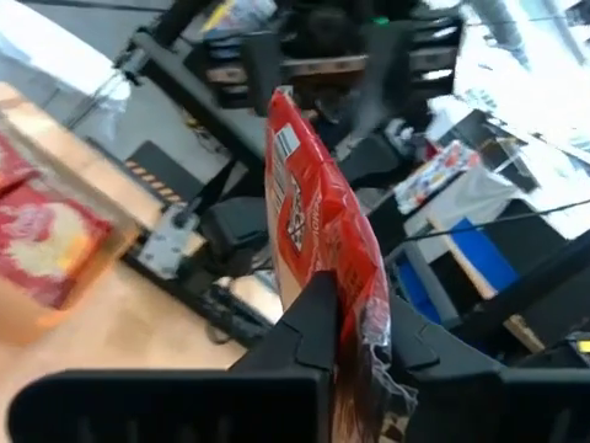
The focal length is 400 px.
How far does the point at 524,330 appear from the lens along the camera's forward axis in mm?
2443

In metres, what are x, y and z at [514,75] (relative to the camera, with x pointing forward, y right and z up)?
(3.809, 2.139, 1.419)

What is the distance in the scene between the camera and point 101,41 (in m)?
3.141

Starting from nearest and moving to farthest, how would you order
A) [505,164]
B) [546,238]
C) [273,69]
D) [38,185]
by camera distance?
[273,69], [38,185], [546,238], [505,164]

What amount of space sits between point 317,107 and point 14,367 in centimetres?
34.3

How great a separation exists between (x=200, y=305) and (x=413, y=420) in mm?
546

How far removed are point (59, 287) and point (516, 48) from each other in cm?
436.5

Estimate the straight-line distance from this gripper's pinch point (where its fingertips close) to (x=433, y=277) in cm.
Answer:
336.4

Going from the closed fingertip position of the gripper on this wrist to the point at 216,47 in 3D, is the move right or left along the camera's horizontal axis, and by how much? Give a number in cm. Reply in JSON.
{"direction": "left", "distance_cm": 6.7}

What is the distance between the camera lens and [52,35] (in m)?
1.322

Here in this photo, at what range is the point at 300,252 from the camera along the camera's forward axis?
0.118m

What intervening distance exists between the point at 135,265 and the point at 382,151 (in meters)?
0.381

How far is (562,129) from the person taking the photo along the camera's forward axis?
3836mm

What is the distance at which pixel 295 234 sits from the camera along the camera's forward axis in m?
0.122

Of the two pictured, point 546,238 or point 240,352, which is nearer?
point 240,352

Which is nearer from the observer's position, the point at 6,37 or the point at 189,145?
the point at 6,37

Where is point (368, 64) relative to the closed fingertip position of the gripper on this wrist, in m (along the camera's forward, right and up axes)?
(0.139, 0.033, 0.118)

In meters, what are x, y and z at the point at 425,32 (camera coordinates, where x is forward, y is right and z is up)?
(0.259, 0.086, 0.124)

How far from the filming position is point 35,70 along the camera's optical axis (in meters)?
1.174

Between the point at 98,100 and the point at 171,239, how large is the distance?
0.773 metres

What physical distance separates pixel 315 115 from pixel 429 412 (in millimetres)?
275

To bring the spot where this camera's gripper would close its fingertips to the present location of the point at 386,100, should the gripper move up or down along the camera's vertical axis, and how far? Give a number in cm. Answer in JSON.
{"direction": "up", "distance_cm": 10.0}

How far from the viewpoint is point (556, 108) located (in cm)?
376.0

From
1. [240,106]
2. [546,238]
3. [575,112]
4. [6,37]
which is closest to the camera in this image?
[240,106]

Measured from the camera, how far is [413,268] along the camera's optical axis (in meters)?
3.511

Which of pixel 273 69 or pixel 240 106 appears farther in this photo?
pixel 240 106

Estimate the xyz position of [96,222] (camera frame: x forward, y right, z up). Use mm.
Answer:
(476, -235, -1)
